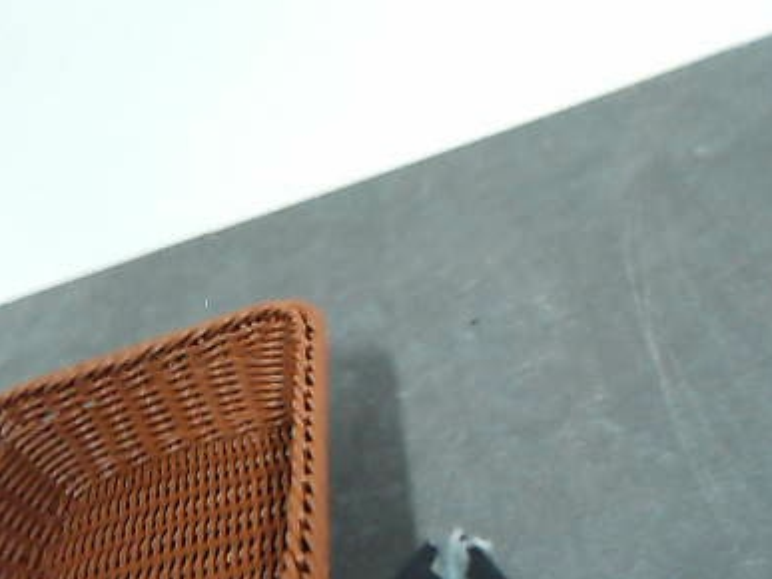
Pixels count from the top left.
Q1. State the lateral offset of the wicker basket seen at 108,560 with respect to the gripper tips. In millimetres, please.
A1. Roughly 159 millimetres to the left.

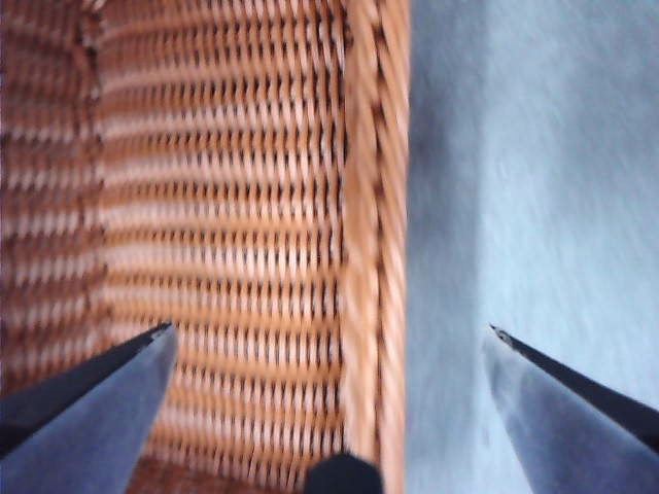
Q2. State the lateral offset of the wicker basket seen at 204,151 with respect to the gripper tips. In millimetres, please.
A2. Roughly 59 millimetres to the left.

